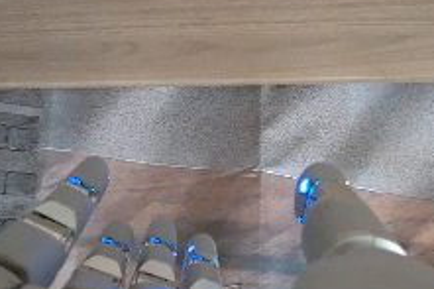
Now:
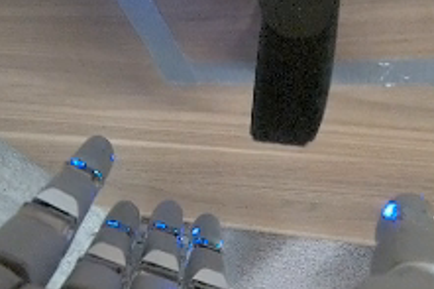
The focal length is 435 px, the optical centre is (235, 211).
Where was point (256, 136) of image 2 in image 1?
out of view
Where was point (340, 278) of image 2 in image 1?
[177, 122]
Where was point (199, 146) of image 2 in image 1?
out of view
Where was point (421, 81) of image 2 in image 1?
out of view
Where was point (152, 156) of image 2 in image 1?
out of view
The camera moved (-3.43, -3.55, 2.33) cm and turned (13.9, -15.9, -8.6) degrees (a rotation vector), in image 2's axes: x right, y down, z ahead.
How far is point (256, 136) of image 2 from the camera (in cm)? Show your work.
In image 1: out of view, so can't triangulate
Depth by eye ≈ 17.1 cm
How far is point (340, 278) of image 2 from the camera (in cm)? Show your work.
In image 1: (177, 122)
Lens distortion: small, but non-square pixels can throw off triangulation
Depth by eye ≈ 44.7 cm
